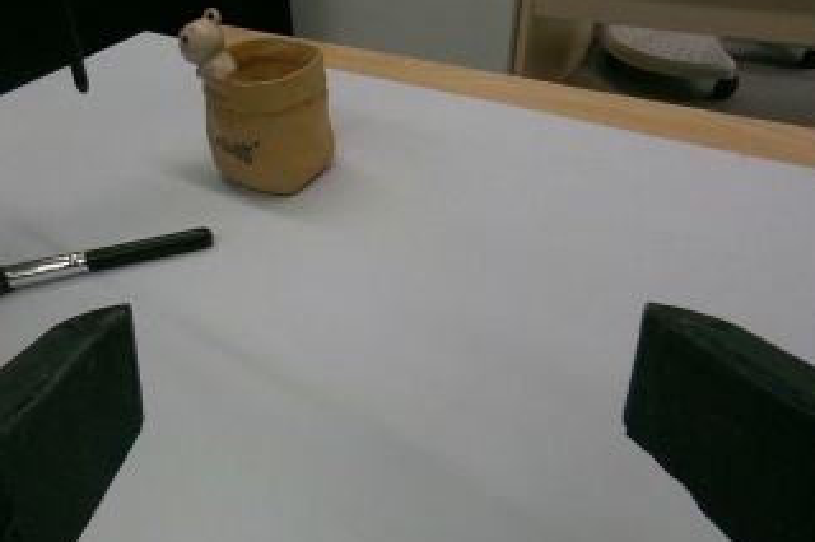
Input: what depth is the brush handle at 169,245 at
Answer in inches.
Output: 13
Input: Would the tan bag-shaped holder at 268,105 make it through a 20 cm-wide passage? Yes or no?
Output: Yes
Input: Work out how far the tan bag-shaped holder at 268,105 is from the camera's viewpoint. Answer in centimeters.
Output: 32
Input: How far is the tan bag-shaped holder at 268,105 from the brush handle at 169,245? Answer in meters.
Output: 0.10
